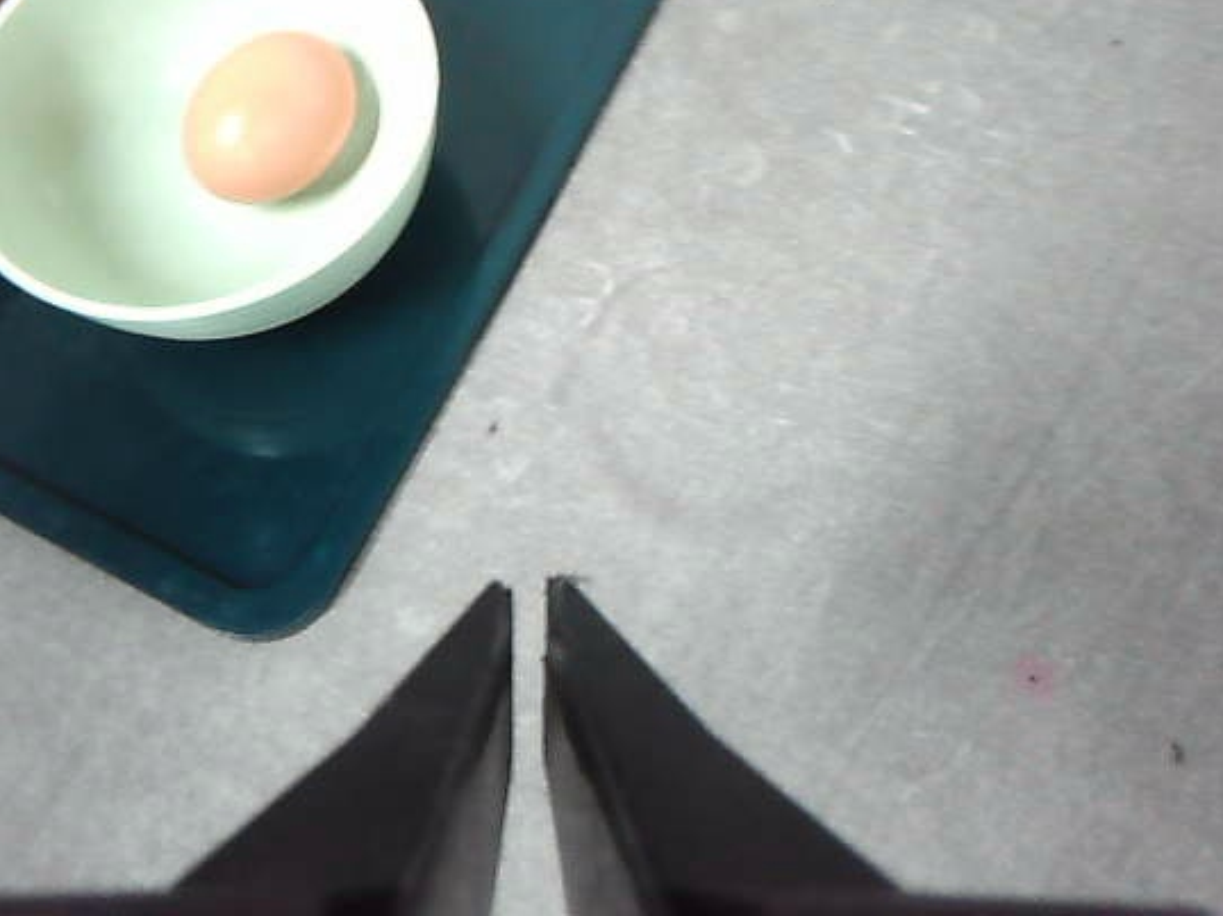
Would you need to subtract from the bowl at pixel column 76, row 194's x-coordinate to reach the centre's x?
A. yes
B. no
B

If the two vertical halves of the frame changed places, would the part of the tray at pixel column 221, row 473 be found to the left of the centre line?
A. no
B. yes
A

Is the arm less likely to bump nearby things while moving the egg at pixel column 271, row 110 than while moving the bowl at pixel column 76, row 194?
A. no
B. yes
B

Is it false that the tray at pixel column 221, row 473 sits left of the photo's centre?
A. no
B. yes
A

